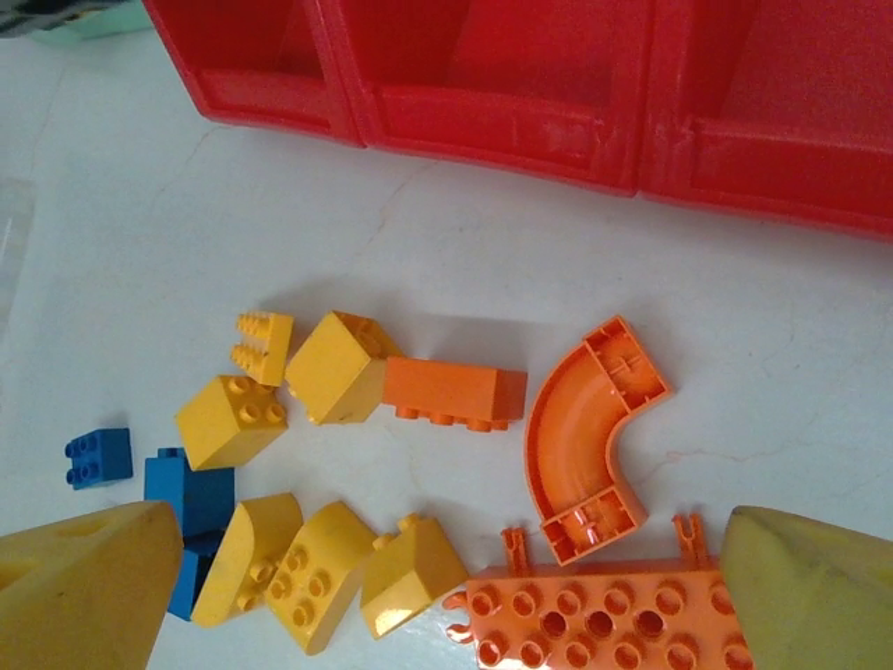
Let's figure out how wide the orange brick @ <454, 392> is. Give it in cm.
About 2.4cm
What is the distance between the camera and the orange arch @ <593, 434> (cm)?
About 19.4cm
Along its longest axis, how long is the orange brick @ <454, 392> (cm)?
About 5.5cm
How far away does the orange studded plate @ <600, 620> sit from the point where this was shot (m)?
About 0.183m
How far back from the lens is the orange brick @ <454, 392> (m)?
About 0.201m
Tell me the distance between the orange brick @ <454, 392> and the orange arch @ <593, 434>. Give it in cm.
About 5.2cm
